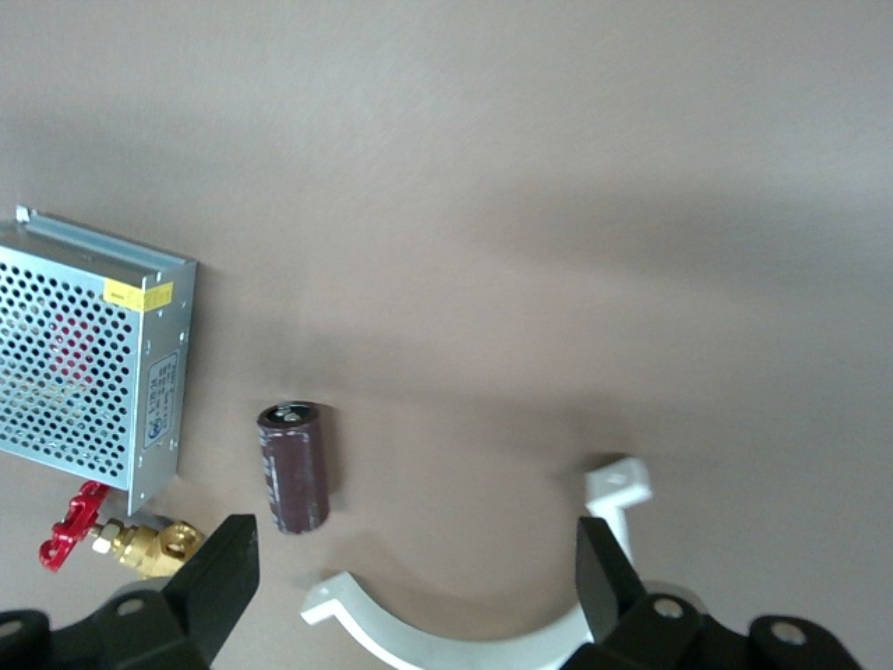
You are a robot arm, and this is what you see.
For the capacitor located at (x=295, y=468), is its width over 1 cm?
Yes.
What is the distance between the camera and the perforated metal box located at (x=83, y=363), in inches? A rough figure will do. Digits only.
10
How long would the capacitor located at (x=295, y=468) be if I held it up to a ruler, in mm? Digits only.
66
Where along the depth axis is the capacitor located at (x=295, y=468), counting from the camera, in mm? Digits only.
264
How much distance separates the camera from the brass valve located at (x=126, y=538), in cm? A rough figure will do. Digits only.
30
